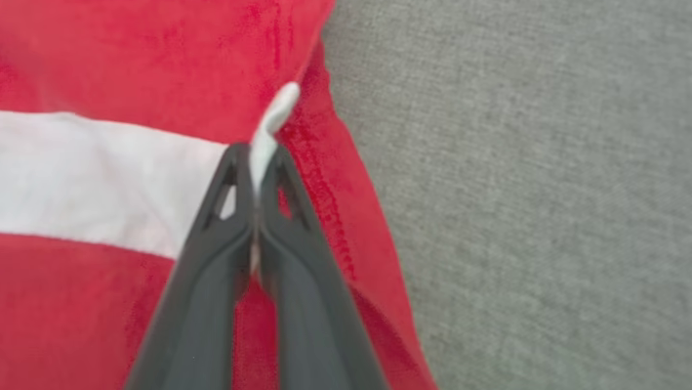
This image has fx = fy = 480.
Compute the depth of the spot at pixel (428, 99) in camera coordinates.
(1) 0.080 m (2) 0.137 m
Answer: 2
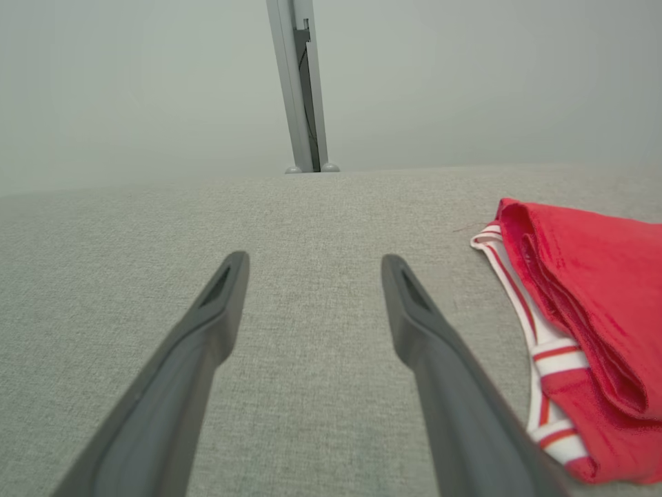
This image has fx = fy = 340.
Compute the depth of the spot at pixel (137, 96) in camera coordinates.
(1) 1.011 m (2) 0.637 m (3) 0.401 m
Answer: 2
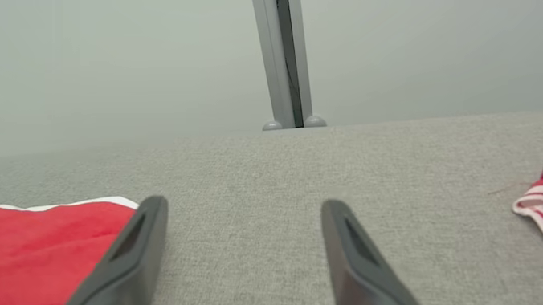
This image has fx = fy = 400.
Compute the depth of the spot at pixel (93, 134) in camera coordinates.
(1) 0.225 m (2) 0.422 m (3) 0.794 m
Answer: 3
